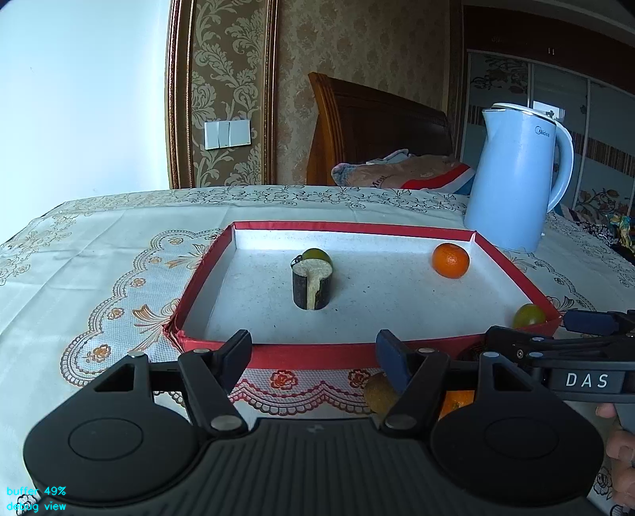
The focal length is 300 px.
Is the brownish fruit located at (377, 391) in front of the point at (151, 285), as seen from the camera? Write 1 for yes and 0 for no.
1
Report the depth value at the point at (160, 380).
8.5 cm
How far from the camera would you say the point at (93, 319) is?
21.6 cm
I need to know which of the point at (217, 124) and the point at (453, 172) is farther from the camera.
the point at (453, 172)
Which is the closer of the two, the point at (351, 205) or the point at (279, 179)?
the point at (351, 205)
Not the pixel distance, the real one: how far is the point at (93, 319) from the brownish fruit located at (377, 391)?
24.7 cm
